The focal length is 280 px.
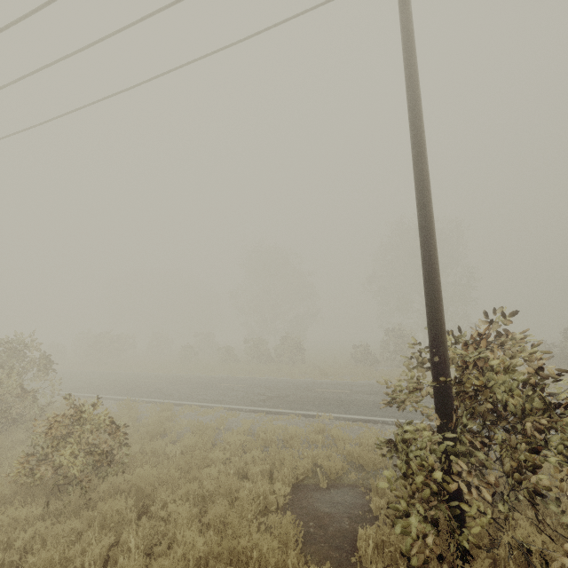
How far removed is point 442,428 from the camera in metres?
4.39

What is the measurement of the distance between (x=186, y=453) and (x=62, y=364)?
99.3ft

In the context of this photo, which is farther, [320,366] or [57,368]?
[57,368]

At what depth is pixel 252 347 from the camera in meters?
26.6

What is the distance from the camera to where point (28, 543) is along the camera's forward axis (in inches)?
178

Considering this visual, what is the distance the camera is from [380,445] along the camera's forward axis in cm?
539

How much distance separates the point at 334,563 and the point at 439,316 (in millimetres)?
4257

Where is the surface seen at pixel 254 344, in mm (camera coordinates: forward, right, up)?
(26453, -2769, -5663)

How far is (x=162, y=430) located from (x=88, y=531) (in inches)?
211

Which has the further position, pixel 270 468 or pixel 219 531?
pixel 270 468

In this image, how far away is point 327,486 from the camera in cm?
668

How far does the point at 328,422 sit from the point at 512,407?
7.71 m

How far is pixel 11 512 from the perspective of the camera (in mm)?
4852

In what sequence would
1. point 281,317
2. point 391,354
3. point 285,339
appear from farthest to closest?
point 281,317 > point 285,339 > point 391,354

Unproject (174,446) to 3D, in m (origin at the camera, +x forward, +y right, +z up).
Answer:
(7.93, -3.06, -4.55)

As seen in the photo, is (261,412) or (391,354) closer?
(261,412)

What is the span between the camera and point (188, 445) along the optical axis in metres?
8.05

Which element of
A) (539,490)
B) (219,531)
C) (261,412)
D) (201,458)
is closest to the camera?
(539,490)

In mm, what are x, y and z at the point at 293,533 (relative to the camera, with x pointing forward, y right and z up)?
(4672, 153, -4110)

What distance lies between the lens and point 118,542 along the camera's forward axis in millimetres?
4996

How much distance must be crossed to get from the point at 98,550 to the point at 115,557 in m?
0.30
